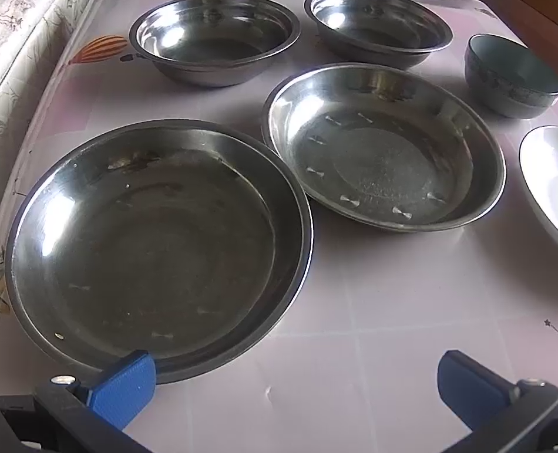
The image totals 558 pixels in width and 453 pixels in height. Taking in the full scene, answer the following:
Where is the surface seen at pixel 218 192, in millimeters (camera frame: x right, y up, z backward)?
(-43, 24, -312)

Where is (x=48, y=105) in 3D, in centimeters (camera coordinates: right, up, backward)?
(-23.8, 12.7, -39.6)

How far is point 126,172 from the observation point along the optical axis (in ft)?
1.026

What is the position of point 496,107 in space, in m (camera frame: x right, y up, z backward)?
(0.223, 0.127, -0.402)

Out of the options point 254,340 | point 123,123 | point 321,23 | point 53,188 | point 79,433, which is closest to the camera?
point 79,433

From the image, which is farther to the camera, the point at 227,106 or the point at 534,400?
the point at 227,106

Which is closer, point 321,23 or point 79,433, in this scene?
point 79,433

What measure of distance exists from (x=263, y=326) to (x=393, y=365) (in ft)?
0.287

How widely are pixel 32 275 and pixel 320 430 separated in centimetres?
20.1

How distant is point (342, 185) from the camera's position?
0.335 meters

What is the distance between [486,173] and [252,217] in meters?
0.191

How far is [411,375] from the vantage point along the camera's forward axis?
24.6 cm

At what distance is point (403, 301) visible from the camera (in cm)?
27.7

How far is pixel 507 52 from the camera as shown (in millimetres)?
428

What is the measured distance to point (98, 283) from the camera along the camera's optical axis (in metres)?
0.268

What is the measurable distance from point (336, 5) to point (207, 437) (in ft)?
1.580

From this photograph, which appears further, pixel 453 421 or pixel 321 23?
pixel 321 23

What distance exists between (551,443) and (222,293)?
0.218 m

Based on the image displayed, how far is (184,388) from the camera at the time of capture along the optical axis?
234 mm

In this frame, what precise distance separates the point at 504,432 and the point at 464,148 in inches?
12.94

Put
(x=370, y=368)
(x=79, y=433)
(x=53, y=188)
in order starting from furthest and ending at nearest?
1. (x=53, y=188)
2. (x=370, y=368)
3. (x=79, y=433)

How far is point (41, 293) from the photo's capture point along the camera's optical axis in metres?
0.246

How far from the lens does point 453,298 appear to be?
0.919ft
